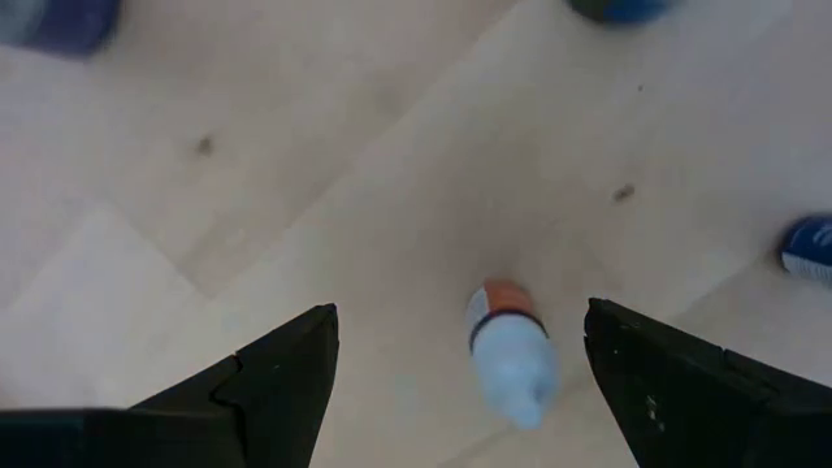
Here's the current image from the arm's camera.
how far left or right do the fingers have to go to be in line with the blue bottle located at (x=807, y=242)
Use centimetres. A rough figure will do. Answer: 9 to the right
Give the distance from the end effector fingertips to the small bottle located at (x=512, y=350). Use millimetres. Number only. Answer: 24
